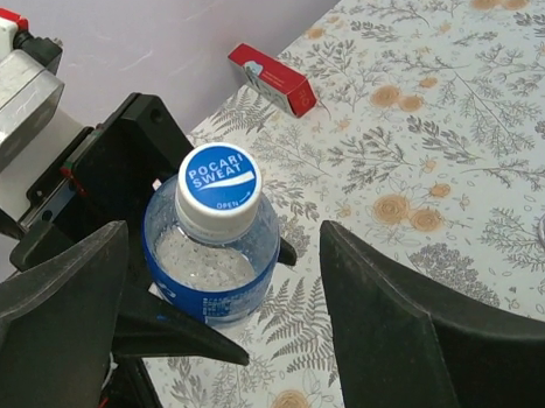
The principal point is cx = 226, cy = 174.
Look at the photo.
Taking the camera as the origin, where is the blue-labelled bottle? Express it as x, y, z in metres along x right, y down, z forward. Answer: (-0.005, 0.023, 0.166)
